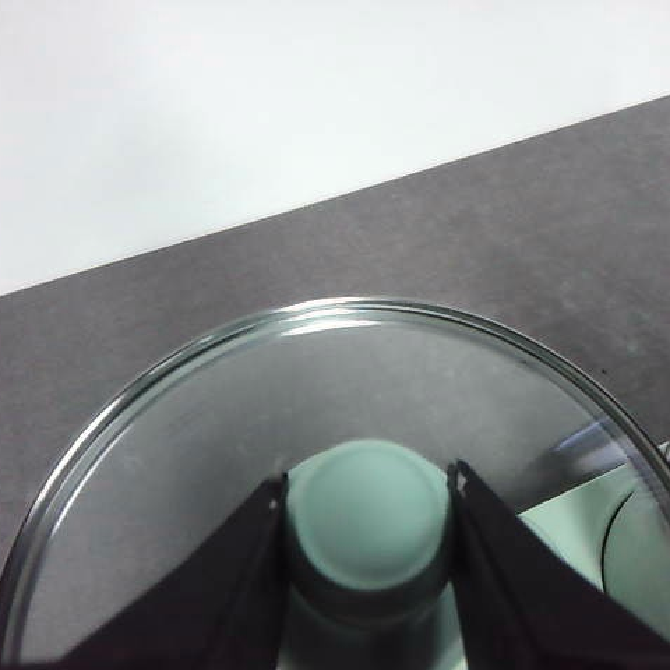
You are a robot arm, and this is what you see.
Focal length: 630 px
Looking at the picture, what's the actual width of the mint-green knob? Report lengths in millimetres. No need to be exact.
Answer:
About 26 millimeters
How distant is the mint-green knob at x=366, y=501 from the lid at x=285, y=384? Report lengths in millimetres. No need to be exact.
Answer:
About 70 millimeters
